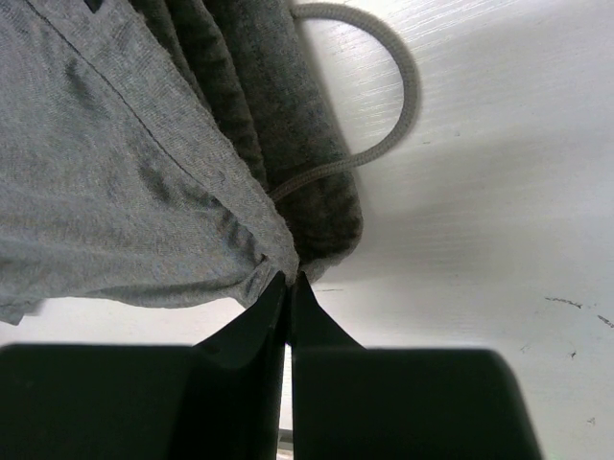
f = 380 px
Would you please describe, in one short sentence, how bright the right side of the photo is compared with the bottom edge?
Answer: The right side is brightly lit, while the bottom edge is mostly dark.
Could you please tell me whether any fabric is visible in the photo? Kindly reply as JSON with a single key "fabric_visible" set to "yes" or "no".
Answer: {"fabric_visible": "yes"}
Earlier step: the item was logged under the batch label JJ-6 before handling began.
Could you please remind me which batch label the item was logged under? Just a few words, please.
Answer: Batch label JJ-6
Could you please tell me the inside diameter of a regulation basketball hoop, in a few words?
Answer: 18 inches (about 46 cm)
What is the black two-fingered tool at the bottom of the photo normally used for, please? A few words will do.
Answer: Gripping and picking up objects
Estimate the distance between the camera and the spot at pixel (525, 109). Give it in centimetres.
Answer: Its depth is about 13.1 centimetres.
